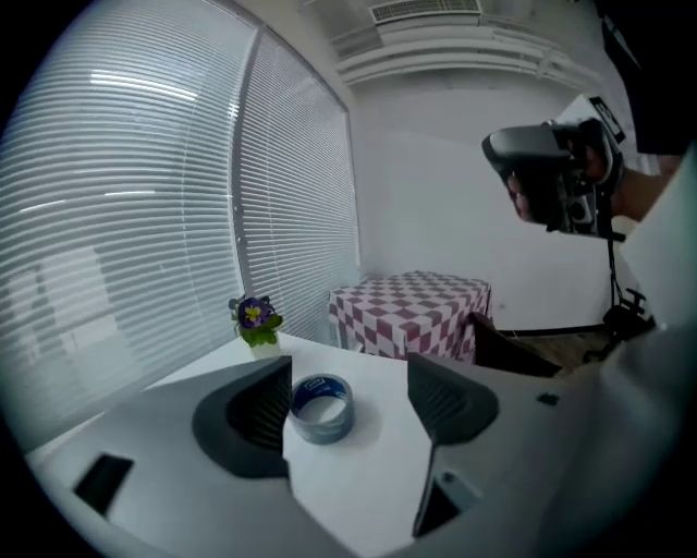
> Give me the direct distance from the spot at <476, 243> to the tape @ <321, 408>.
About 147.1cm, straight-line.
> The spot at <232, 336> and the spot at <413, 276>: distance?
It comes to 108.2cm.
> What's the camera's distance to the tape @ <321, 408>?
I'd estimate 20.4cm.
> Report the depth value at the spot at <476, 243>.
Somewhere near 110.0cm.
